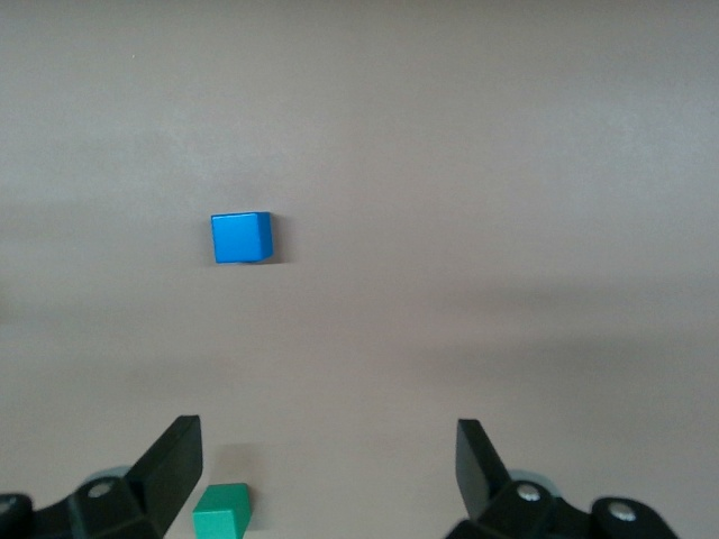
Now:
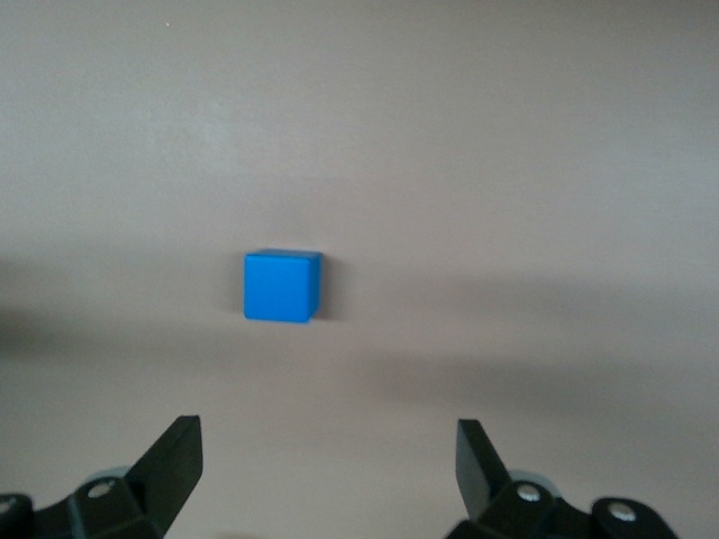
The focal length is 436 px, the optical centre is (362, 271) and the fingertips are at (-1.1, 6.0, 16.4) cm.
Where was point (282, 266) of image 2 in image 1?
[239, 220]
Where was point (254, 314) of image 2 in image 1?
[223, 259]
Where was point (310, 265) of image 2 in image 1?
[261, 217]
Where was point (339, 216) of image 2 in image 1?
[281, 182]
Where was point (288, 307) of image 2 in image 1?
[247, 249]
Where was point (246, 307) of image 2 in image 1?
[216, 253]
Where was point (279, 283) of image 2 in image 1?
[239, 233]
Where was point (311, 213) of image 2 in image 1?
[259, 183]
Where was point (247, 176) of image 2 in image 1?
[206, 161]
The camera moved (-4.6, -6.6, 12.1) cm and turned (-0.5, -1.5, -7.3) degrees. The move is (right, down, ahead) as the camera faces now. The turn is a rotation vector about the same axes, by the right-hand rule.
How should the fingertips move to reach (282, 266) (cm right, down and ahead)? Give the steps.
Same point in image 1: (239, 220)
Lens distortion: small
Without the rotation = (239, 220) rotated by (0.5, 1.5, 7.3) degrees = (259, 202)
Disparity in y = 202 − 266 = -64 px
Pixels from centre = 202 − 271 = -69 px
Depth = (focal length × move down − pixels from centre × move ahead) / disparity = (436 × (-6.6) − (-69) × 12.1) / (-64) = (-2877.6 − (-834.9)) / (-64) = -2042.7 / (-64) = 31.9 cm
Right of the camera = (x − centre x) × depth / focal length = (282 − 362) × 31.9 / 436 = -5.9 cm
Down from the camera = (y − centre y) × depth / focal length = (266 − 271) × 31.9 / 436 = -0.4 cm
Offset = (right, down, depth) − fingertips = (-5.9, -0.4, 31.9) − (-1.1, 6.0, 16.4) = (-4.8, -6.4, 15.5) cm
If I closed now, would that point be between the fingertips? no
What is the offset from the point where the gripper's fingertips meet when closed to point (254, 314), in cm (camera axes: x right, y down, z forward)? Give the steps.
Same point in image 1: (223, 259)
Lens distortion: small
Without the rotation = (223, 259) rotated by (0.5, 1.5, 7.3) degrees = (238, 239)
Disparity in y = 239 − 314 = -75 px
Pixels from centre = 239 − 271 = -32 px
Depth = (focal length × move down − pixels from centre × move ahead) / disparity = (436 × (-6.6) − (-32) × 12.1) / (-75) = (-2877.6 − (-387.2)) / (-75) = -2490.4 / (-75) = 33.2 cm
Right of the camera = (x − centre x) × depth / focal length = (254 − 362) × 33.2 / 436 = -8.2 cm
Down from the camera = (y − centre y) × depth / focal length = (314 − 271) × 33.2 / 436 = 3.3 cm
Offset = (right, down, depth) − fingertips = (-8.2, 3.3, 33.2) − (-1.1, 6.0, 16.4) = (-7.1, -2.7, 16.8) cm
If I closed now, would that point be between the fingertips? no
